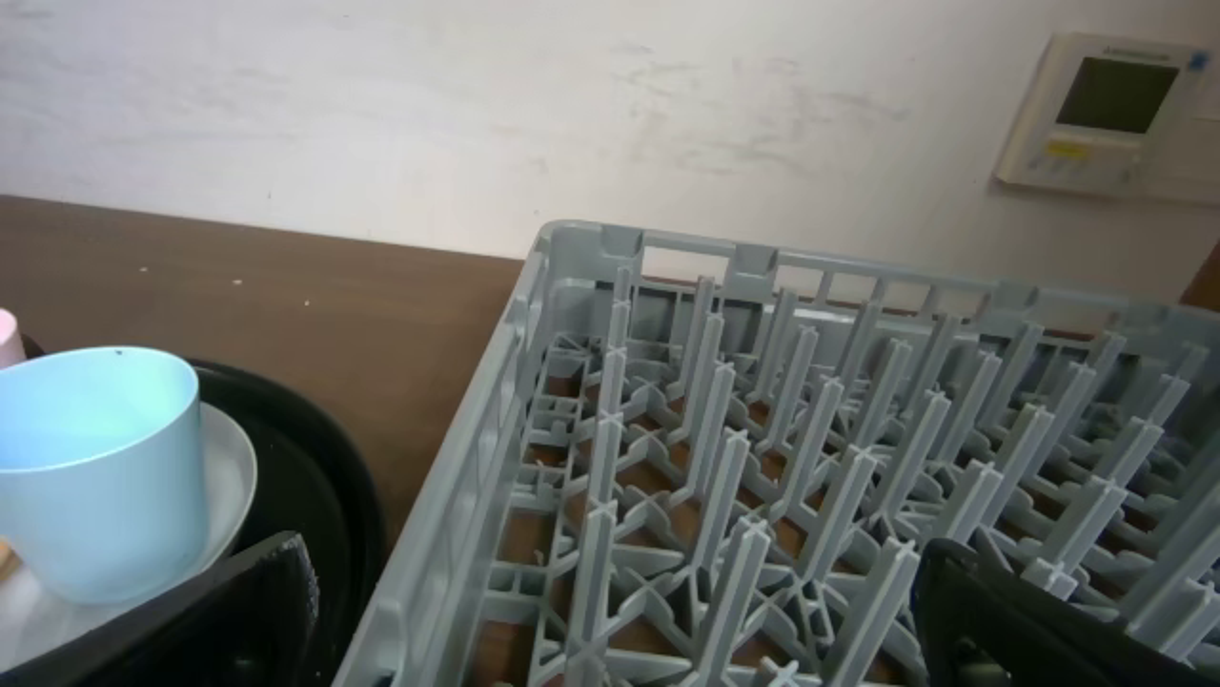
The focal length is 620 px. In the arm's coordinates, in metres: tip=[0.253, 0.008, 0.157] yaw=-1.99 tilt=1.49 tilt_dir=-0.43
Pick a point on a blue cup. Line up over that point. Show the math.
Blue cup: pixel (103, 499)
Where the gripper would land: below the image
Error right in the image ≈ -0.163 m
Error up in the image ≈ 0.090 m
Image right, in the arm's axes = (cos(yaw), sin(yaw)) = (cos(-1.99), sin(-1.99)) = (-0.407, -0.913)
Image up, in the arm's axes = (-sin(yaw), cos(yaw)) = (0.913, -0.407)
Move = error right · image right + error up · image up = -0.163 · (-0.407, -0.913) + 0.090 · (0.913, -0.407) = (0.149, 0.112) m
New position = tip + move = (0.253, 0.008) + (0.149, 0.112) = (0.402, 0.120) m
Distance to move = √(0.149² + 0.112²) = 0.186 m
Lined up already (within 0.02 m)? 0.186 ≥ 0.02, so no
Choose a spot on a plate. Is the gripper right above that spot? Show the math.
Plate: pixel (44, 621)
Where the gripper would land: below the image
Error right in the image ≈ -0.205 m
Error up in the image ≈ 0.091 m
Image right, in the arm's axes = (cos(yaw), sin(yaw)) = (cos(-1.99), sin(-1.99)) = (-0.407, -0.913)
Image up, in the arm's axes = (-sin(yaw), cos(yaw)) = (0.913, -0.407)
Move = error right · image right + error up · image up = -0.205 · (-0.407, -0.913) + 0.091 · (0.913, -0.407) = (0.167, 0.150) m
New position = tip + move = (0.253, 0.008) + (0.167, 0.150) = (0.420, 0.158) m
Distance to move = √(0.167² + 0.150²) = 0.224 m
Lined up (within 0.02 m)? 0.224 ≥ 0.02, so no
